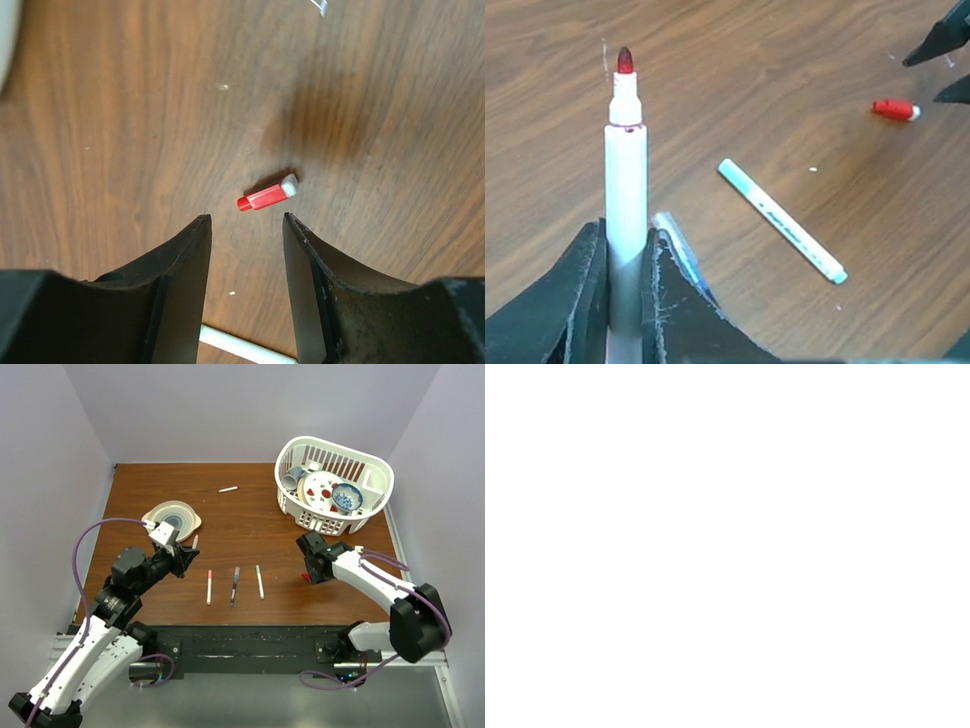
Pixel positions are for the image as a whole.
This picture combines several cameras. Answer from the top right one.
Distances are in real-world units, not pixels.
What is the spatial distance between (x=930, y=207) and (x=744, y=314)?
19.0 cm

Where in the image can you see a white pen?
(624,158)

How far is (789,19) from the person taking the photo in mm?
537

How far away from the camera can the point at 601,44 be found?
46.4 cm

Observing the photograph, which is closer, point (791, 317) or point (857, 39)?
point (791, 317)

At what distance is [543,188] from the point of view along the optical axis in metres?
0.393

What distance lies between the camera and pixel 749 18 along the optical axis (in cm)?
52.3

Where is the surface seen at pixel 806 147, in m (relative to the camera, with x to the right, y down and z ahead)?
(0.063, -0.029, 0.475)

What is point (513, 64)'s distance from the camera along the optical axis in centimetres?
43.1

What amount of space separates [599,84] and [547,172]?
9.0 cm

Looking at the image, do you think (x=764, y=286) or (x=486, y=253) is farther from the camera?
(x=764, y=286)

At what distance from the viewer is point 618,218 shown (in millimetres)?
123

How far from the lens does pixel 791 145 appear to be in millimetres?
472

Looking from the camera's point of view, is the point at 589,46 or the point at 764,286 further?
the point at 589,46

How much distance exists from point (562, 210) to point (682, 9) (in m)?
0.225

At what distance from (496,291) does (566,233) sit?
60 millimetres

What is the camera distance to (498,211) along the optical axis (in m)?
0.376

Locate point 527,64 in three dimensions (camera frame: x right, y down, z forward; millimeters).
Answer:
(-162, -95, 435)
